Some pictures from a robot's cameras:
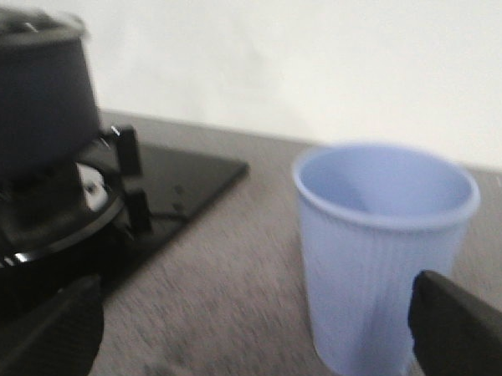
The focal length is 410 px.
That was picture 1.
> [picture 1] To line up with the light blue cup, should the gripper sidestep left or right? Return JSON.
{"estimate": "right"}
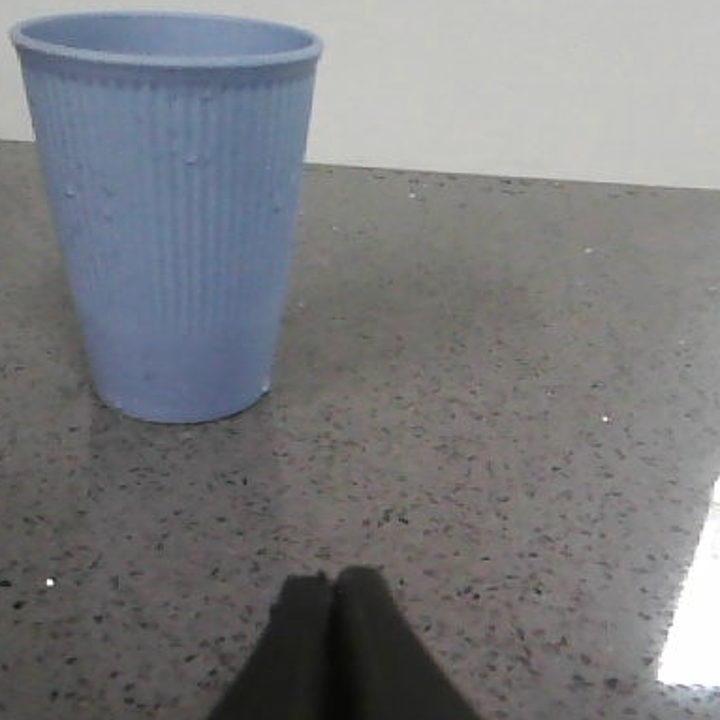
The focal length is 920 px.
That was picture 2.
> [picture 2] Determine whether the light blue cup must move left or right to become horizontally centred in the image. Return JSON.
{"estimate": "right"}
